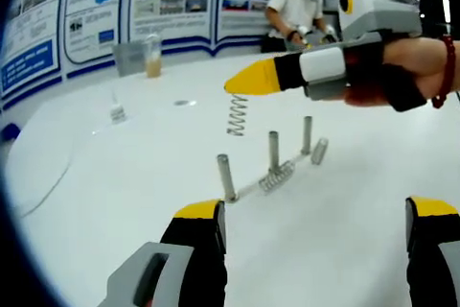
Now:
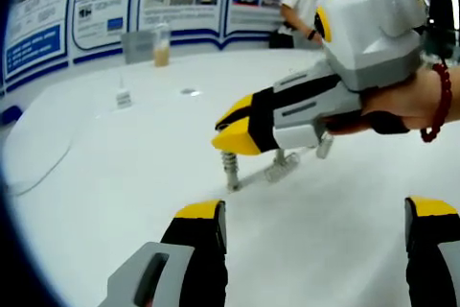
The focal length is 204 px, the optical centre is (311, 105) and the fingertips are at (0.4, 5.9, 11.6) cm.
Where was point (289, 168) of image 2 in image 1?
[285, 177]
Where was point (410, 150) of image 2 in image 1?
[407, 149]
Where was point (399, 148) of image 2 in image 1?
[396, 147]
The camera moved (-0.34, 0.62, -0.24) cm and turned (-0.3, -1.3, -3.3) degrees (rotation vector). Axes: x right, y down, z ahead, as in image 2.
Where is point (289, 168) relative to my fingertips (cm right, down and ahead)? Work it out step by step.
Match in image 1: (285, 177)
Lens distortion: small
Without the rotation = (285, 177) rotated by (0.3, 1.3, 3.3) degrees = (286, 174)
Shift in y = 174 - 168 = 6 px, too small to triangulate
Depth ~ 24.4 cm
Right of the camera ~ -2.7 cm
Down from the camera ~ 7.9 cm
From the fingertips = (right, down, depth) - fingertips = (-2.7, 7.9, 24.4) - (0.4, 5.9, 11.6) = (-3.1, 2.0, 12.8) cm
Between the fingers? no
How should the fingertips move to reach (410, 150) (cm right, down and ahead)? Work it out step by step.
Match in image 1: (407, 149)
Lens distortion: too large to triangulate
Depth ~ 31.7 cm
Right of the camera ~ 17.1 cm
Down from the camera ~ 7.7 cm
From the fingertips = (right, down, depth) - fingertips = (17.1, 7.7, 31.7) - (0.4, 5.9, 11.6) = (16.7, 1.8, 20.1) cm
Between the fingers? no
